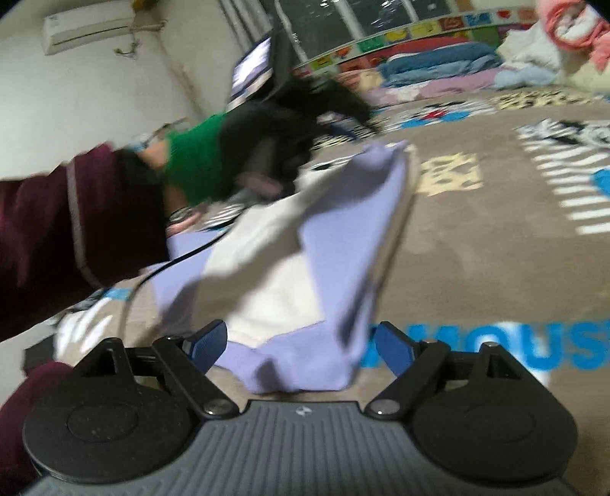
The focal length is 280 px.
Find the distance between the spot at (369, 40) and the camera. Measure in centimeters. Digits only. 129.8
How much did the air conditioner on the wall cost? Can't tell from the photo
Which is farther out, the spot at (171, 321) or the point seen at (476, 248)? spot at (171, 321)
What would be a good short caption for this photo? Handling fabric on a bed
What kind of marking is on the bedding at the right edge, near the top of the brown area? It has a patch of white stripes.
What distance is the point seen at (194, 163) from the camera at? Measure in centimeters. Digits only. 22.5
